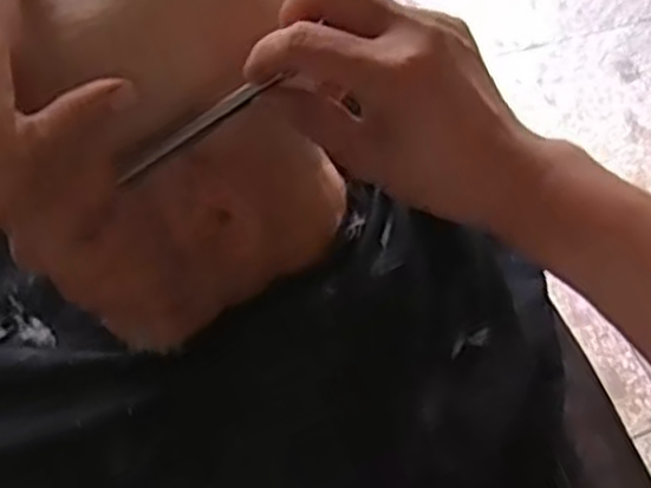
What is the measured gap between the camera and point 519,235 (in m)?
0.347

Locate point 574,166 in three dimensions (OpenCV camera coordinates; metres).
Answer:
(0.101, -0.032, 0.351)

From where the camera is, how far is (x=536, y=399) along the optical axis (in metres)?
0.529

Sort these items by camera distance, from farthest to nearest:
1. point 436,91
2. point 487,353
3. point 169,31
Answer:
point 487,353 > point 169,31 > point 436,91

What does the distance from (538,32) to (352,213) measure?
1601 millimetres

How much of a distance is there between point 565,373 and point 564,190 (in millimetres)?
251

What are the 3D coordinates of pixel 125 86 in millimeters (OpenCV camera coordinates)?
(-84, -66, 358)

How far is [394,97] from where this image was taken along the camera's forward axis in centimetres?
32.7

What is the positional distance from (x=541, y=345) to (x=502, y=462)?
82 millimetres

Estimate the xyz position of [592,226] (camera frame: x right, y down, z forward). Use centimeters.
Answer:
(10.6, -0.7, 34.0)

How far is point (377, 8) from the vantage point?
327 mm

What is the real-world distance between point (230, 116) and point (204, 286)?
4.46 inches

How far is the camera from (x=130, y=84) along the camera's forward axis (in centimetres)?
35.9

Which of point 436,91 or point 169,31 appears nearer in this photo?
point 436,91

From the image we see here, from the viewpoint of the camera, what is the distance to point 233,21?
0.373 meters

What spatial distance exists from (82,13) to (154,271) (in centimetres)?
13.1

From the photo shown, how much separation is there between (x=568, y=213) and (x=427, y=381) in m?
0.177

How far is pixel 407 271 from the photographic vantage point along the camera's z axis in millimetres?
488

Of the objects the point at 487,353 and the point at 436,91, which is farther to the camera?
the point at 487,353

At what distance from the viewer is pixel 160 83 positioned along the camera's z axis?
1.187 feet

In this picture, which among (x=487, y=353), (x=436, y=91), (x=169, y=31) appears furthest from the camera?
(x=487, y=353)

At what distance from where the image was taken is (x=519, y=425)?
20.36 inches
